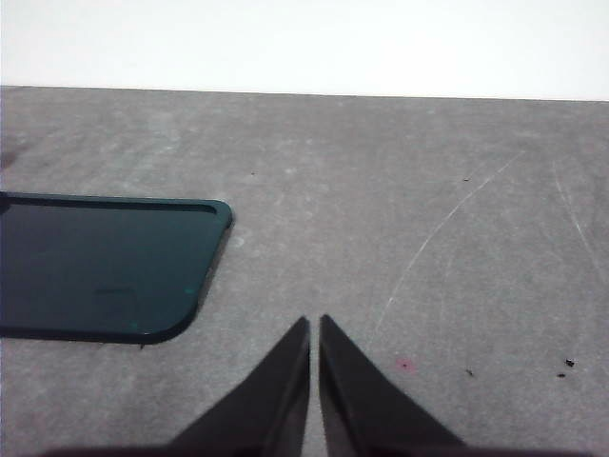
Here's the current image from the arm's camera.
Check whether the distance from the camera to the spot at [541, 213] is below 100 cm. yes
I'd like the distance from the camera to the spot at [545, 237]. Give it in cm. In this image, the depth of the spot at [545, 237] is roughly 36.4 cm.
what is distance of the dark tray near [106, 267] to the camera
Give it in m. The depth of the dark tray near [106, 267] is 0.318 m.
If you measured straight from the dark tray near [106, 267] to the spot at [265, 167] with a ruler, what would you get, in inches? Taking depth into account, the dark tray near [106, 267] and the spot at [265, 167] are 8.2 in apart.
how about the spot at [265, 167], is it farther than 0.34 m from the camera yes
